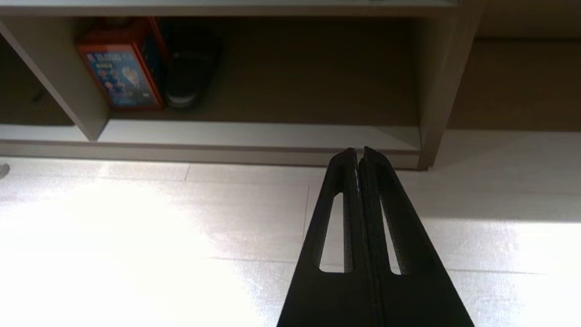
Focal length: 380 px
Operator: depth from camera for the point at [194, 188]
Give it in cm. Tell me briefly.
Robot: 93.7 centimetres, roughly.
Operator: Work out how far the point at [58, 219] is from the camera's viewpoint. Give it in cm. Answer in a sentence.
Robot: Its depth is about 92.9 centimetres.
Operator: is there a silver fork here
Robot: no
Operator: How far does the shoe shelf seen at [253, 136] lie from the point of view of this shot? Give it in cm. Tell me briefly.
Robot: 92.0 centimetres or so.
